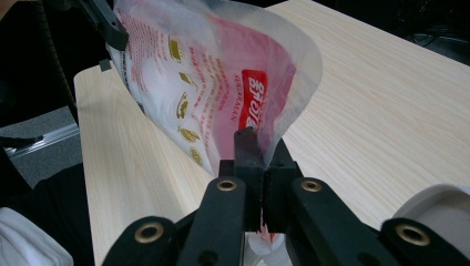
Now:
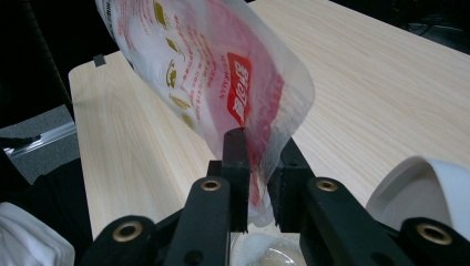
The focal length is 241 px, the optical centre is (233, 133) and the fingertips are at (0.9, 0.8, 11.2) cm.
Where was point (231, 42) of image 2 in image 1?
[246, 59]
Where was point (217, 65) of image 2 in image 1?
[231, 87]
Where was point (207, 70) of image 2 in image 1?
[220, 94]
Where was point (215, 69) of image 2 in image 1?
[228, 92]
